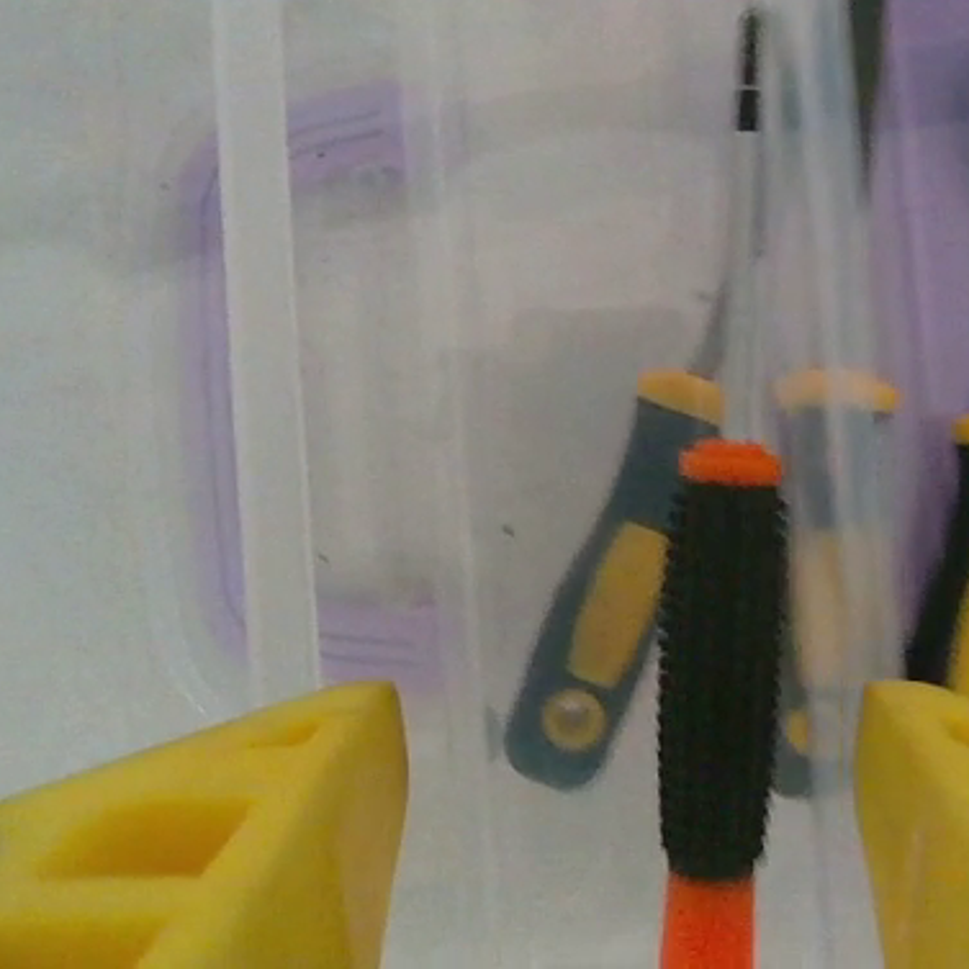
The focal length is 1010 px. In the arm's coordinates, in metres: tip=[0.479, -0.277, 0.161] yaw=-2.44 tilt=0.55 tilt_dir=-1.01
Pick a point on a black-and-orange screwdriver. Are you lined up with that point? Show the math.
Black-and-orange screwdriver: pixel (720, 687)
Where the gripper would land: (600, 644)
Offset right in the image ≈ 0.011 m
Offset up in the image ≈ 0.002 m
Image right, in the arm's axes = (cos(yaw), sin(yaw)) = (cos(-2.44), sin(-2.44)) = (-0.764, -0.645)
Image up, in the arm's axes = (-sin(yaw), cos(yaw)) = (0.645, -0.764)
Move = offset right × image right + offset up × image up = 0.011 × (-0.764, -0.645) + 0.002 × (0.645, -0.764) = (-0.007, -0.009) m
Goal = tip + move = (0.479, -0.277) + (-0.007, -0.009) = (0.472, -0.286) m
Distance to move = √((-0.007)² + (-0.009)²) = 0.011 m
Lined up (within 0.02 m)? 0.011 < 0.02, so yes
